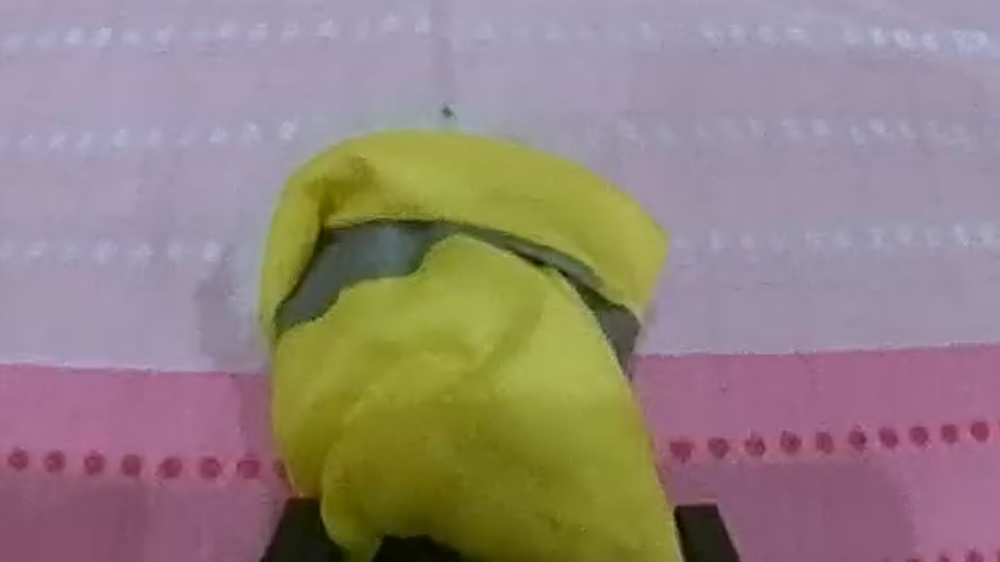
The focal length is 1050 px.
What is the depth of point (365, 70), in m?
0.162
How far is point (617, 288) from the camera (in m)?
0.118
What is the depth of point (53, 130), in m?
0.154
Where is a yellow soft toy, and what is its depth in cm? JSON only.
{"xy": [454, 292], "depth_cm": 11.3}
